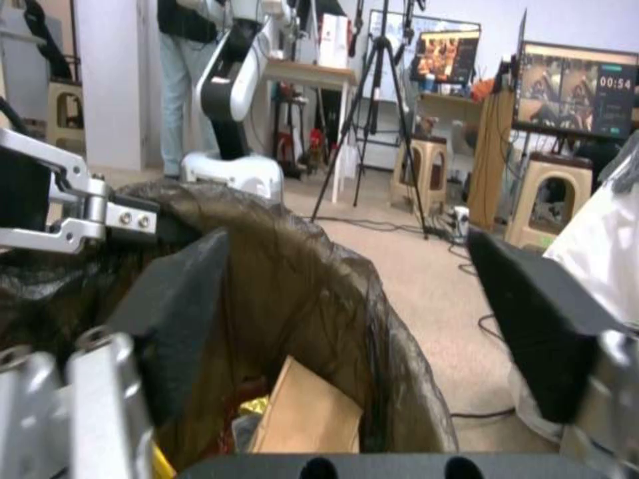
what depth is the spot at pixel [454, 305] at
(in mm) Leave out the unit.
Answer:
1201
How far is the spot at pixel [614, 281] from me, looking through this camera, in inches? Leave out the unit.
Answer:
19
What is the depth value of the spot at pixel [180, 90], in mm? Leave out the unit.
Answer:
2149
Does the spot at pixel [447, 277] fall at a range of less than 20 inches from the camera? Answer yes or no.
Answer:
No.
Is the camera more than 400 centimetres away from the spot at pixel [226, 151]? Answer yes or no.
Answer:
No.
